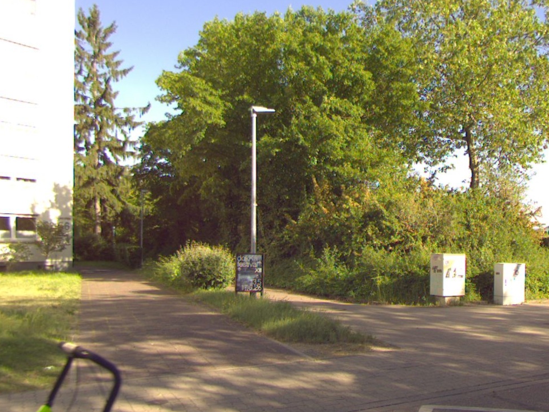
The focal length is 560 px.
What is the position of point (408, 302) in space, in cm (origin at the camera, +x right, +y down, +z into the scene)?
(328, 225, 1334)

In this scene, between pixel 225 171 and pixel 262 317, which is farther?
pixel 225 171

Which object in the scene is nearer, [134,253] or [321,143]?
[321,143]

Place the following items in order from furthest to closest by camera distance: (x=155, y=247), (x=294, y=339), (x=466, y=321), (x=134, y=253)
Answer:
(x=155, y=247), (x=134, y=253), (x=466, y=321), (x=294, y=339)

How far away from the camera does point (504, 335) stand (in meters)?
8.62

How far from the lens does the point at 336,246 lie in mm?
19922

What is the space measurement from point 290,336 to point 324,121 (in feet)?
36.0

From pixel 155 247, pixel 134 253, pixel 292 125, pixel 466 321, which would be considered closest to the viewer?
pixel 466 321

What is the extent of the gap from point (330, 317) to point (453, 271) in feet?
18.1

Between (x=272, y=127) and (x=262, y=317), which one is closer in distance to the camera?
(x=262, y=317)

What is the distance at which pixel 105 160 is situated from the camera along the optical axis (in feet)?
159

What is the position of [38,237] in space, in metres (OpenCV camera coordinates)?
(-12.14, 1.61, 30.78)

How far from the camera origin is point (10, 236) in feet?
98.2

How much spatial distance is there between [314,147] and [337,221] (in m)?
4.57

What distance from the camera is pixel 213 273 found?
16345 mm

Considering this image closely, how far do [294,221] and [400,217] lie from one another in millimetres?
5024

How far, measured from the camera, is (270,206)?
77.7ft

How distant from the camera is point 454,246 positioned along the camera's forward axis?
15920 mm

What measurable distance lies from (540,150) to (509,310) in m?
14.5

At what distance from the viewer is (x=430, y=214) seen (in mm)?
18530

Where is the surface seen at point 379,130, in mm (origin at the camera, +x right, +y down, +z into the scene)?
(6202, -4279, 32914)

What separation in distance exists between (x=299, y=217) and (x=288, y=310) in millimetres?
13023

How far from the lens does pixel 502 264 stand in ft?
45.8
